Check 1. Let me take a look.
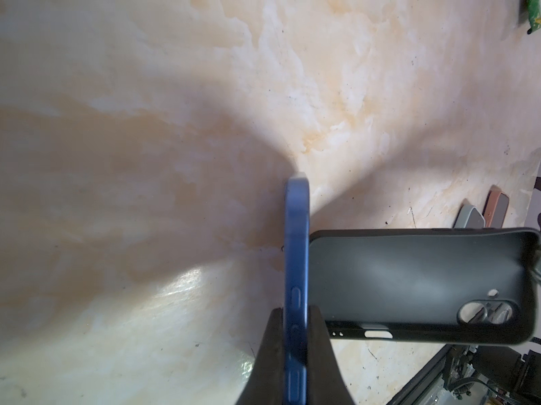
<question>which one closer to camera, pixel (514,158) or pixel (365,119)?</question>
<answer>Pixel (365,119).</answer>
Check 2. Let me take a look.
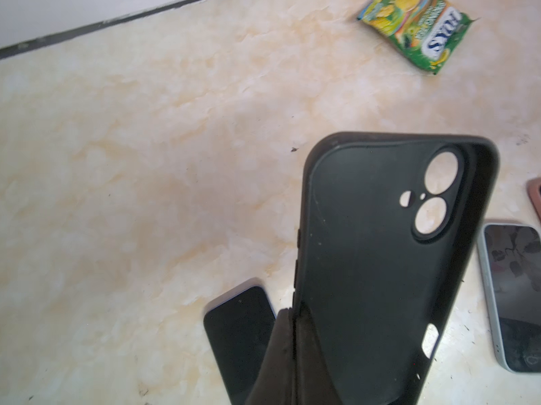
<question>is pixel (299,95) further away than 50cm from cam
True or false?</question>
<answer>False.</answer>
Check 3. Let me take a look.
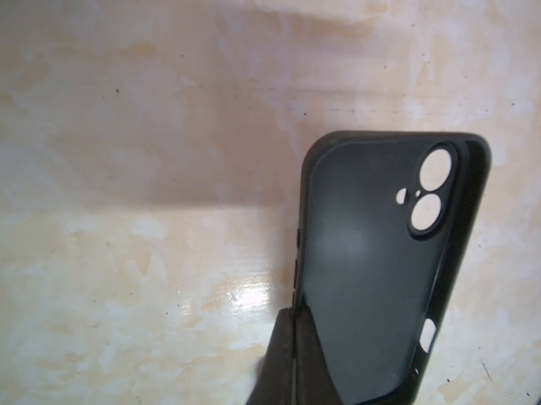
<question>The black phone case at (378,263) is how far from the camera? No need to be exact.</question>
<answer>About 9cm.</answer>
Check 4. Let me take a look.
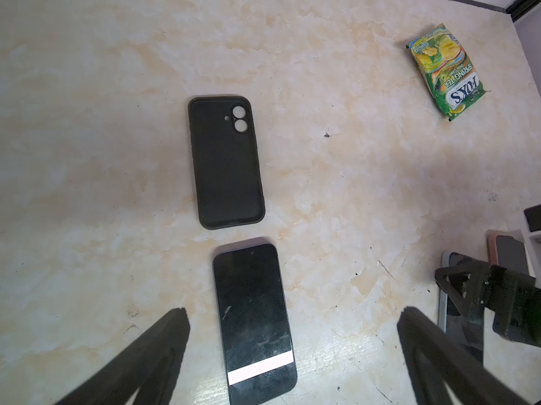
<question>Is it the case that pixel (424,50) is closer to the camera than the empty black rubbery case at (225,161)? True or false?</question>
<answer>False.</answer>
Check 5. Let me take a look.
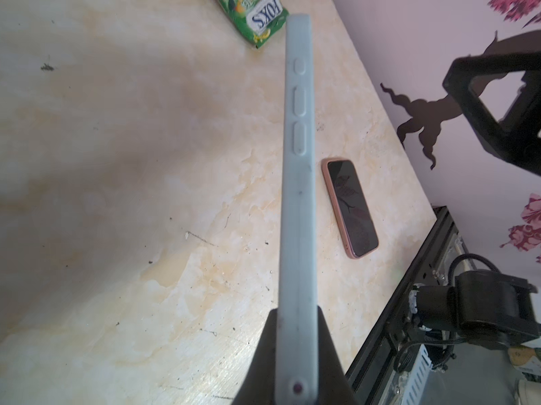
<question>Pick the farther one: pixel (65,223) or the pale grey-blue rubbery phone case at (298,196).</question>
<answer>Pixel (65,223).</answer>
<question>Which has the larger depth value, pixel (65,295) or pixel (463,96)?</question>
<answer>Pixel (65,295).</answer>
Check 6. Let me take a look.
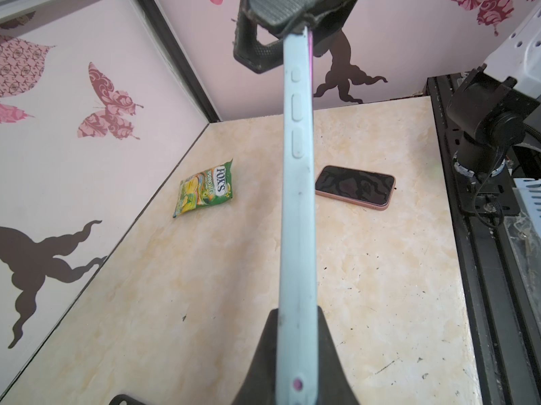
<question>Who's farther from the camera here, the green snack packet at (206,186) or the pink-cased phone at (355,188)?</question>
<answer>The green snack packet.</answer>
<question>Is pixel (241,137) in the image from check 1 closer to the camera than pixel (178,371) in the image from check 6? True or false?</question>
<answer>True.</answer>
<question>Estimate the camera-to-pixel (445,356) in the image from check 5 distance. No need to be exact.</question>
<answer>About 38cm.</answer>
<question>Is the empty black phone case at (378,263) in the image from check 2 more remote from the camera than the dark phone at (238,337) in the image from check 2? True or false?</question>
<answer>False.</answer>
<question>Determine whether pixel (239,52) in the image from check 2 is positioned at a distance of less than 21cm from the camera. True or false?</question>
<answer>False.</answer>
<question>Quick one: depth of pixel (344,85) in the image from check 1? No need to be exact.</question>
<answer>About 14cm.</answer>
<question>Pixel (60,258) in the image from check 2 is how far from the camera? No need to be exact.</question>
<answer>About 29cm.</answer>
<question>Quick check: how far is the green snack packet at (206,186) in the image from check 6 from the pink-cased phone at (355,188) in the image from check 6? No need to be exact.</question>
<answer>About 35cm.</answer>
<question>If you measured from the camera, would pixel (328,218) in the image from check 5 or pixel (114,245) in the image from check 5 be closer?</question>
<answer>Pixel (114,245) in the image from check 5.</answer>
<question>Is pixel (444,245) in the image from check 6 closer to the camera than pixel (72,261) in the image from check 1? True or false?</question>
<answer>False.</answer>
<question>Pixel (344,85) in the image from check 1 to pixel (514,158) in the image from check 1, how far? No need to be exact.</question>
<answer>About 42cm.</answer>
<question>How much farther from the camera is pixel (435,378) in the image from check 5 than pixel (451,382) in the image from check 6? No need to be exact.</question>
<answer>13cm.</answer>
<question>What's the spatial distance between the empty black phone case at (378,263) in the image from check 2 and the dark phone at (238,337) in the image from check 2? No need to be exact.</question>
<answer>About 20cm.</answer>
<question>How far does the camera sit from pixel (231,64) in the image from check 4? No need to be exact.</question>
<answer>About 31cm.</answer>
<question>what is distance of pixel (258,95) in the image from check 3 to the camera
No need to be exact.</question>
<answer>About 13cm.</answer>
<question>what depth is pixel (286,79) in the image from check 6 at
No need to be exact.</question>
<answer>About 8cm.</answer>
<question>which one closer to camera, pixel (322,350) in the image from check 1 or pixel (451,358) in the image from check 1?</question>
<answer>Pixel (322,350) in the image from check 1.</answer>
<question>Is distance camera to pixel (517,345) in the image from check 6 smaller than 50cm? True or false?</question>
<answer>True.</answer>
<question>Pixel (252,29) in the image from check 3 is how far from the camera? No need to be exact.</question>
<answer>About 12cm.</answer>
